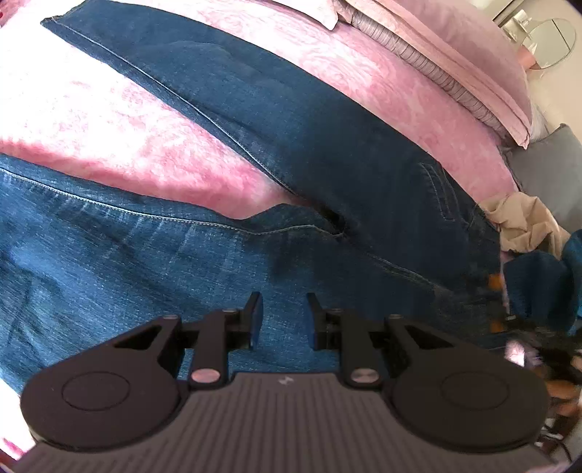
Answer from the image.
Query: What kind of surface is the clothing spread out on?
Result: A bed with pink bedding
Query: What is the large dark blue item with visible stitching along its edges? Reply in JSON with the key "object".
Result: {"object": "jeans"}
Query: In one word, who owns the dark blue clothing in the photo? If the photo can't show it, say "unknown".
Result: Unknown
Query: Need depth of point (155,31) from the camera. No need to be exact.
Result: From the viewpoint of this photo, point (155,31) is 26 centimeters away.
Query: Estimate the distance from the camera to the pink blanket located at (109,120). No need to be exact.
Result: The pink blanket located at (109,120) is at a depth of 21 centimeters.
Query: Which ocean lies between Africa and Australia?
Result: The Indian Ocean
